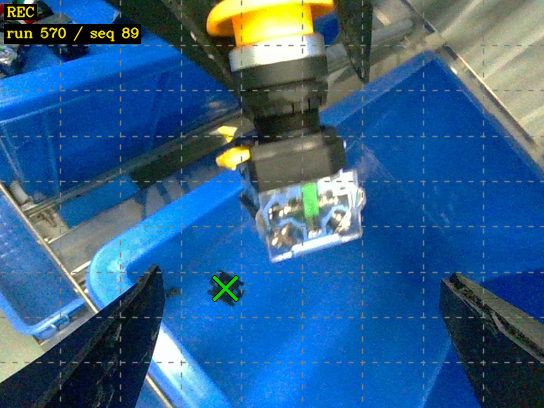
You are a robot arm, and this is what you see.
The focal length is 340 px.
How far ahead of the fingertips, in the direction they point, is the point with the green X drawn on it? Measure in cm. 19.0cm
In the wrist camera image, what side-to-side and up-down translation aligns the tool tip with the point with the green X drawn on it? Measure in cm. 5.8cm left; 18.2cm down
